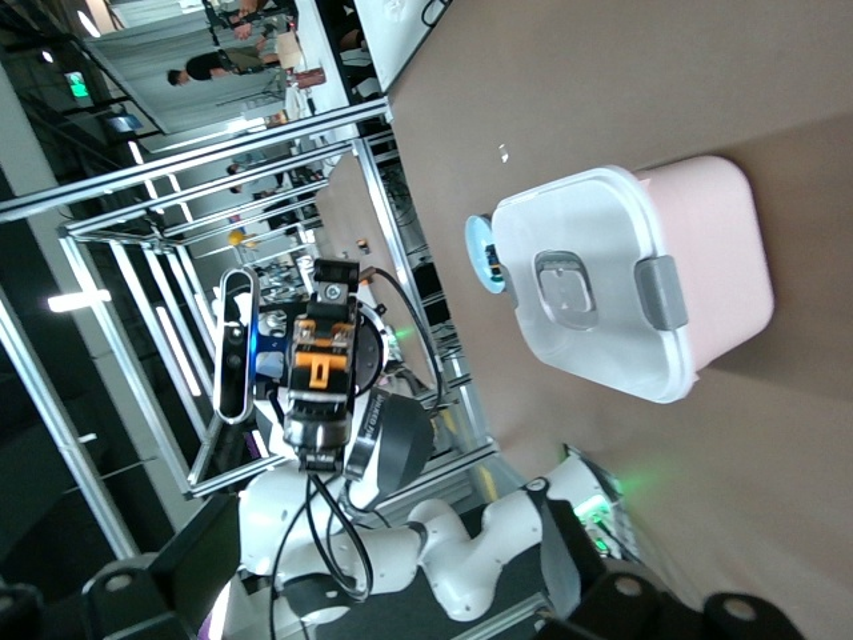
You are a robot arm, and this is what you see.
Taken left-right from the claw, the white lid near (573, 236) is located 167 mm right.
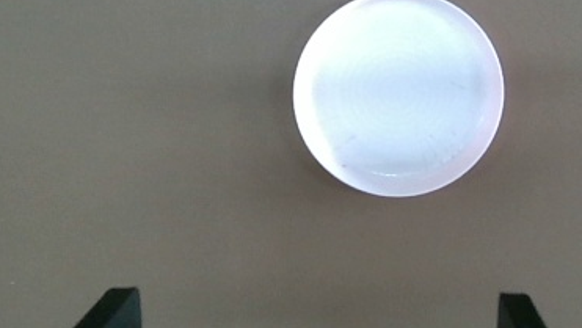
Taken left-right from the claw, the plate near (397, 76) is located 44 mm right.
